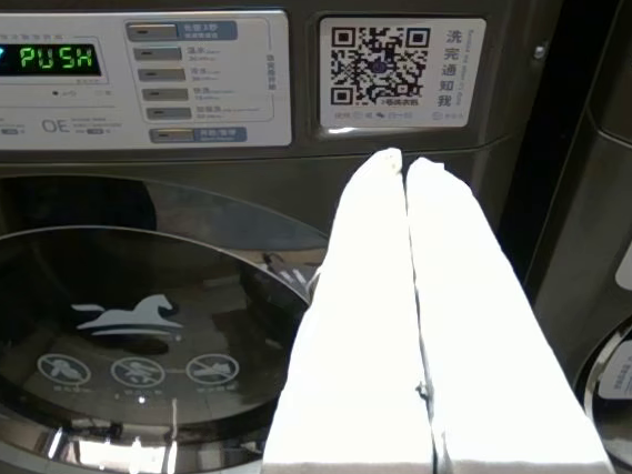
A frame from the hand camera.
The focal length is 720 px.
Which one is less deep in the scene, pixel (612,171) or the washer doors at (113,345)? Answer: pixel (612,171)
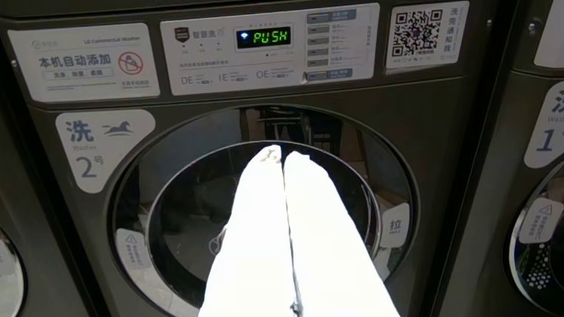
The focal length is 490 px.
Which one is less deep in the scene, pixel (387,160) or pixel (124,15)? Answer: pixel (124,15)
